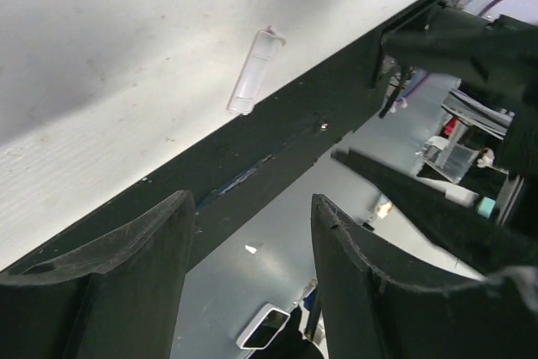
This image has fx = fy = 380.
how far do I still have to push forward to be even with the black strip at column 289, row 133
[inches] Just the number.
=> 5.6
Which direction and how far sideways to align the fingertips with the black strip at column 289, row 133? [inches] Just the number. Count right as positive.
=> 1.0
